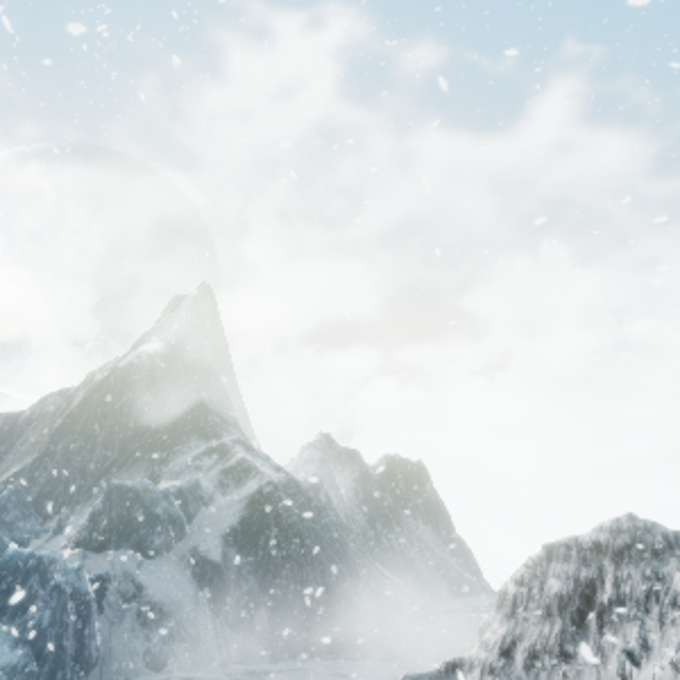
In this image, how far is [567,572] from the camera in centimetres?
2095

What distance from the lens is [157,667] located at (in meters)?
32.9

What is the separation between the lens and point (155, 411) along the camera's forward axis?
6182cm

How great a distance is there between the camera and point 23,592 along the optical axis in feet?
111

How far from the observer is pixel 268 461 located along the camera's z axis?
5412cm

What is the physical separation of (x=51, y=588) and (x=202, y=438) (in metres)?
23.1

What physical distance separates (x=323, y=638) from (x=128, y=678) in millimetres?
11954

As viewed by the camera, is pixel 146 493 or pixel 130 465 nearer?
pixel 146 493

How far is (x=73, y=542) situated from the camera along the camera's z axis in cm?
4105

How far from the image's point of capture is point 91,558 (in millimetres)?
39393

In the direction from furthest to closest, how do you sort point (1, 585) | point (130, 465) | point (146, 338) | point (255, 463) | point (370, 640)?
point (146, 338) → point (130, 465) → point (255, 463) → point (370, 640) → point (1, 585)

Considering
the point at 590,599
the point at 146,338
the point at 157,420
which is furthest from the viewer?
the point at 146,338

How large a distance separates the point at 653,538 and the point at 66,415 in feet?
168

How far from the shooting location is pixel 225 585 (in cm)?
3884

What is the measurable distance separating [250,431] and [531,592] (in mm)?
50765

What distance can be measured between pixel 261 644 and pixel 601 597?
2145 centimetres

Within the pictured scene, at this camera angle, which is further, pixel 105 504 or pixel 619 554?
pixel 105 504

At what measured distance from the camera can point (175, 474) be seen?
50826 mm

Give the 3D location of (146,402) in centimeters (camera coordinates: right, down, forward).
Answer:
(-1657, 559, 6271)

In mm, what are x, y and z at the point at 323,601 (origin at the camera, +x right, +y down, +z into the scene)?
(-889, 14478, 39891)

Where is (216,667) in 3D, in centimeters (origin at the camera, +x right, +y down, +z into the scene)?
(-545, 1466, 3249)

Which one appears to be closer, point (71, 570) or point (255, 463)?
point (71, 570)

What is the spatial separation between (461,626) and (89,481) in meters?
29.2
